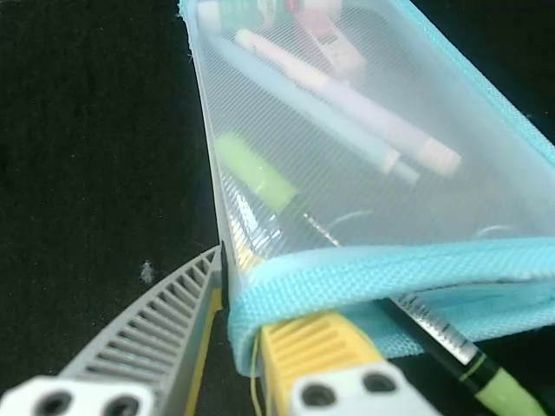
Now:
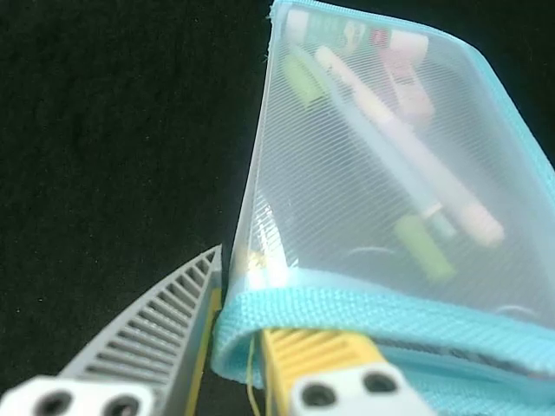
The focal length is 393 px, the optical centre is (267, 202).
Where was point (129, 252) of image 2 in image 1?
[77, 272]
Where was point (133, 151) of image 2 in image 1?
[61, 172]
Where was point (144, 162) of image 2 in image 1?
[74, 181]
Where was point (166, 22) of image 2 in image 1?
[72, 37]
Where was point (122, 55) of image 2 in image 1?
[34, 77]
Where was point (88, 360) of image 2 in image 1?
on the gripper
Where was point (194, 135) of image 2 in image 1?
[120, 144]
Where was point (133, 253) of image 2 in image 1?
[81, 273]
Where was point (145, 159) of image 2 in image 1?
[75, 178]
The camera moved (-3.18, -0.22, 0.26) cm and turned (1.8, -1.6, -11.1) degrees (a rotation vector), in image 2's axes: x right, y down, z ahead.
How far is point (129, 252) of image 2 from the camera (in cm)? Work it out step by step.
Match in image 1: (77, 272)
Lens distortion: small
Corrected for the turn = (77, 272) rotated by (-1.8, 1.6, 11.1) degrees = (79, 247)
Shift in x = 79 − 129 = -50 px
Pixels from centre = 79 − 267 = -188 px
Depth = (focal length × move right − pixels from centre × move ahead) / shift = (393 × (-3.18) − (-188) × 0.26) / (-50) = (-1249.74 − (-48.88)) / (-50) = -1200.86 / (-50) = 24.0 cm
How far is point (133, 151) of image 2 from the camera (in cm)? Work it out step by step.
Match in image 1: (61, 172)
Lens distortion: small
Corrected for the turn = (61, 172) rotated by (-1.8, 1.6, 11.1) degrees = (84, 147)
Shift in x = 84 − 133 = -49 px
Pixels from centre = 84 − 267 = -183 px
Depth = (focal length × move right − pixels from centre × move ahead) / shift = (393 × (-3.18) − (-183) × 0.26) / (-49) = (-1249.74 − (-47.58)) / (-49) = -1202.16 / (-49) = 24.5 cm
